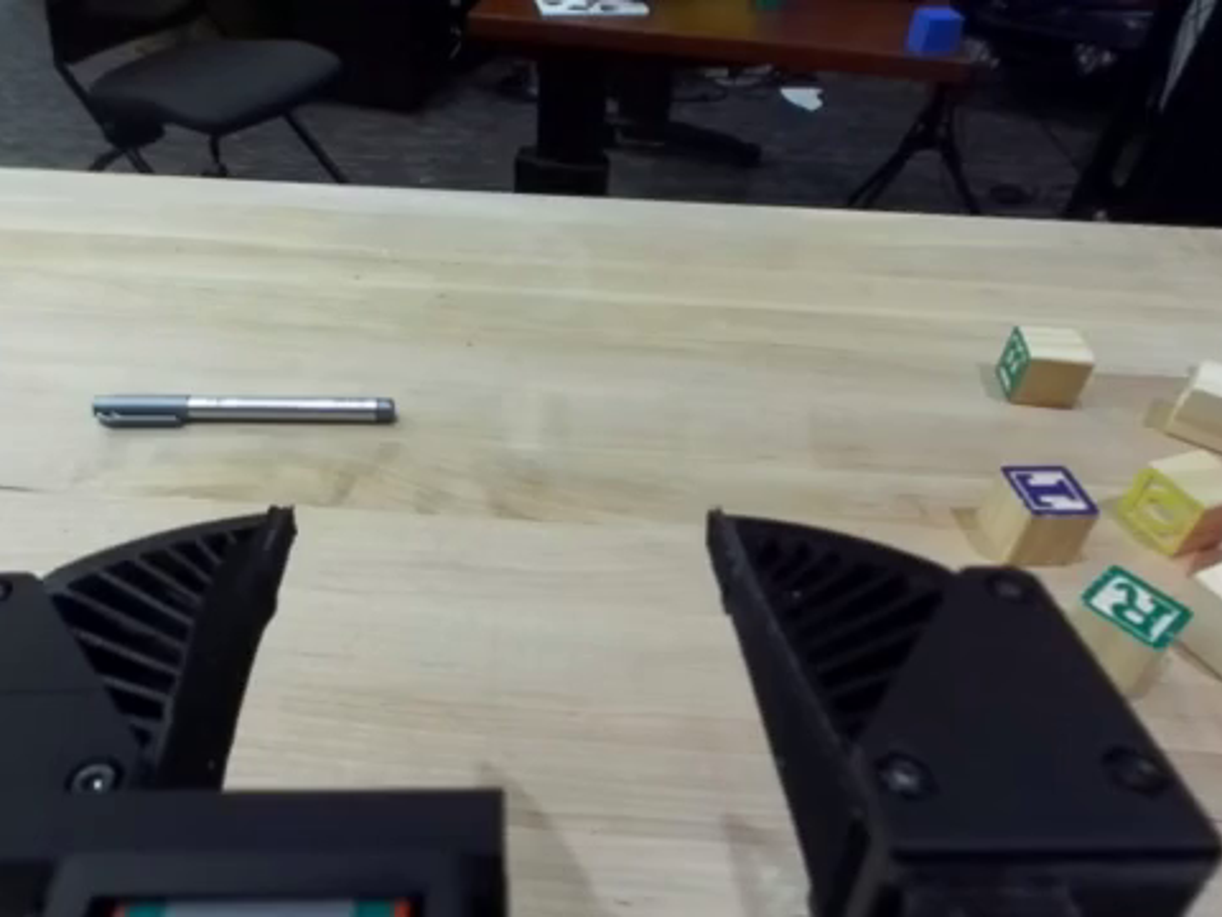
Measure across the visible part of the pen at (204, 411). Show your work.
True size ≈ 14.2 cm
Edge pixels: (95, 411), (395, 411)
Apparent size = 395 − 95 = 300 px
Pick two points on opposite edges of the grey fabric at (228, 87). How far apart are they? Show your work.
True size ≈ 47.3 cm
Edge pixels: (90, 87), (319, 87)
Apparent size = 319 − 90 = 229 px
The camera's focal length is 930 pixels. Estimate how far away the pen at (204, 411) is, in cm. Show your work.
Depth = focal length × true size ÷ apparent size = 930 × 14.2 ÷ 300 = 44.0 cm
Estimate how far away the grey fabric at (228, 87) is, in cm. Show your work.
Depth = focal length × true size ÷ apparent size = 930 × 47.3 ÷ 229 = 192.1 cm
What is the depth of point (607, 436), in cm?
44.3
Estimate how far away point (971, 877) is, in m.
0.098
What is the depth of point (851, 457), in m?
0.436
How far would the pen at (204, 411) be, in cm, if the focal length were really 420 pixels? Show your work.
Depth = focal length × true size ÷ apparent size = 420 × 14.2 ÷ 300 = 19.9 cm
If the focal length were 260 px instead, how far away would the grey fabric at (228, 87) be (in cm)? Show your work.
Depth = focal length × true size ÷ apparent size = 260 × 47.3 ÷ 229 = 53.7 cm
